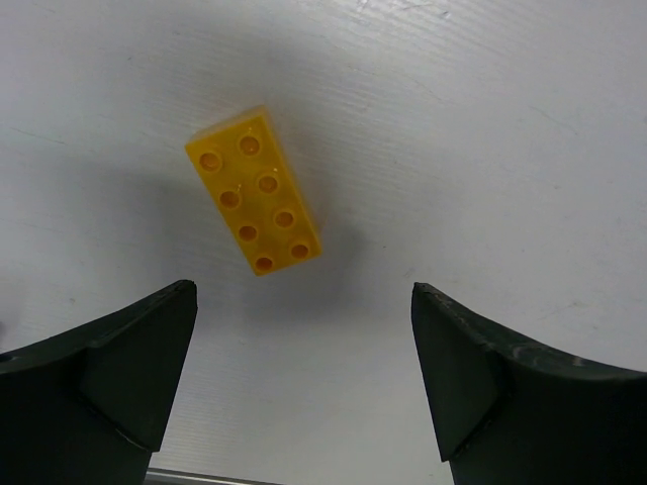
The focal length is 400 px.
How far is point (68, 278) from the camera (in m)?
0.193
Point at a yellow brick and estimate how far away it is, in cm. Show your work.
Position in the image: (255, 192)
Opposite edges: (222, 123), (286, 267)
Size in the image = sqrt((286 - 222)^2 + (267 - 123)^2) = 158 px
Physical size: about 6.4 cm
Depth = focal length * physical size / size in the image = 400 * 6.4 / 158 = 16.2 cm
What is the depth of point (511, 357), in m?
0.077
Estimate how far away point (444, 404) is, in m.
0.110
